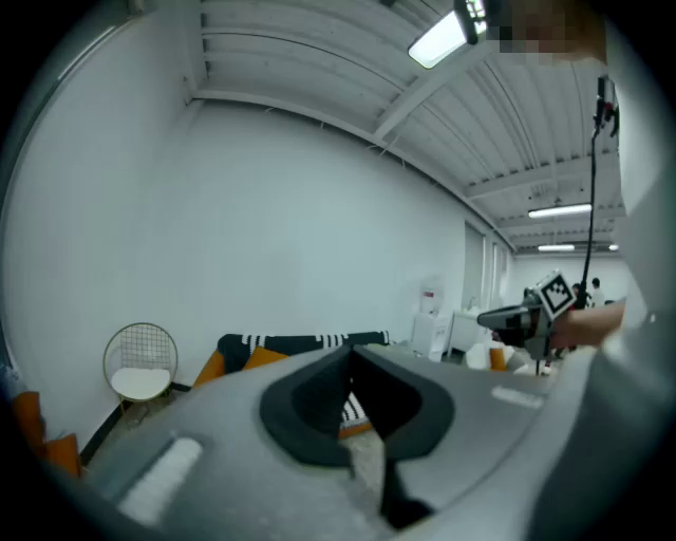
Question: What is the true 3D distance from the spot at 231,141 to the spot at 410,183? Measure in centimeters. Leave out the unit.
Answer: 217.9

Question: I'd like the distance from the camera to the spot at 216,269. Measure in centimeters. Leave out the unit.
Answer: 112.9

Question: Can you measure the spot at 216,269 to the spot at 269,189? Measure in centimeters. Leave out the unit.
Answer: 84.6

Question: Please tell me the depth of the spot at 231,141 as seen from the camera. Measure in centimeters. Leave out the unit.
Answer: 109.3

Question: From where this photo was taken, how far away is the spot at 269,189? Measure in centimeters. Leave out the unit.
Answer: 128.5

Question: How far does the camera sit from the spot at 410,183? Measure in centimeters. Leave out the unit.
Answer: 196.3

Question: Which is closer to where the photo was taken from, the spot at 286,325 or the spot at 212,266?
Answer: spot at 212,266

